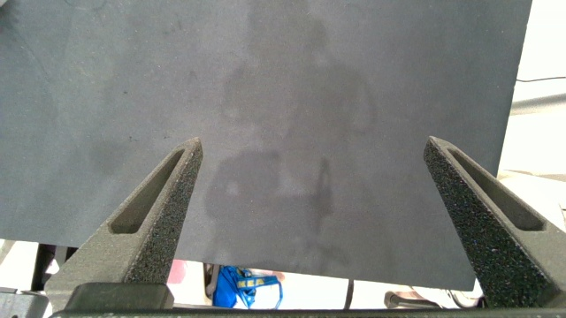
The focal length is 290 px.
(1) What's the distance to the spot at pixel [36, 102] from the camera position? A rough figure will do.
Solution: around 0.27 m
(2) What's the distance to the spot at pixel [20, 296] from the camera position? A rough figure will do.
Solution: around 0.33 m
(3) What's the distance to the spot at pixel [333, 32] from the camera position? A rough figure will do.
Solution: around 0.30 m
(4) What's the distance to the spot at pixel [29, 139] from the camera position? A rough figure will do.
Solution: around 0.27 m
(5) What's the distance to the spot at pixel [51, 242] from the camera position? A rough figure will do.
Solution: around 0.28 m
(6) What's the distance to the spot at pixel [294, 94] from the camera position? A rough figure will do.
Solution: around 0.30 m
